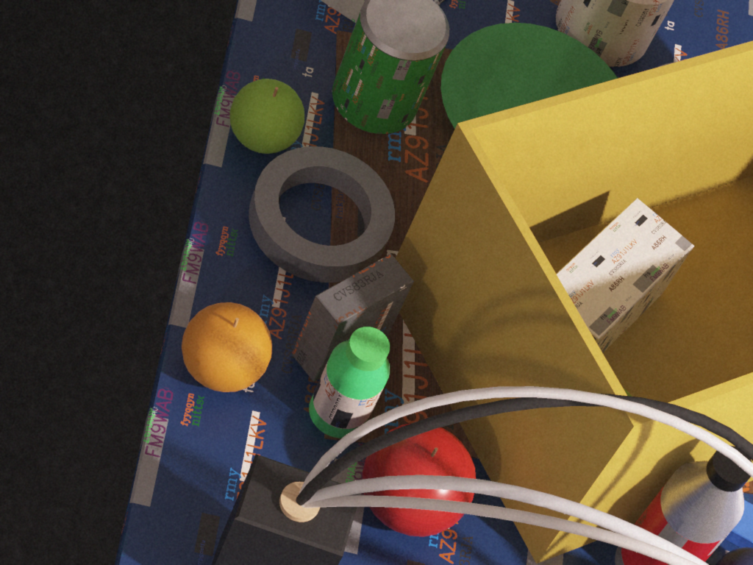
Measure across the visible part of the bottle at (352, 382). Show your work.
Physical size ≈ 4.6 cm
Endpoints: (324, 368), (379, 395)
Size in pixels = √((379 − 324)² + (395 − 368)²) = 61 px
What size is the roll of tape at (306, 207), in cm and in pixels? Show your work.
Physical size ≈ 11.3 cm
Endpoints: (256, 184), (386, 244)
Size in pixels = √((386 − 256)² + (244 − 184)²) = 143 px
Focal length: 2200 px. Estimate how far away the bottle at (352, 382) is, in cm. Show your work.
Depth = focal length × physical size / size in pixels = 2200 × 4.6 / 61 = 165.9 cm
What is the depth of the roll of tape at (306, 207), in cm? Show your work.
Depth = focal length × physical size / size in pixels = 2200 × 11.3 / 143 = 173.8 cm
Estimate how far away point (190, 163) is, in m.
2.845
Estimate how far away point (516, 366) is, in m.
1.598
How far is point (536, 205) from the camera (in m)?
1.745
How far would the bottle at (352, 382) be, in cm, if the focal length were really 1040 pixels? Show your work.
Depth = focal length × physical size / size in pixels = 1040 × 4.6 / 61 = 78.4 cm
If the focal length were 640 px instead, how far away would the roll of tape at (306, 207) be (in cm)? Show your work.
Depth = focal length × physical size / size in pixels = 640 × 11.3 / 143 = 50.6 cm
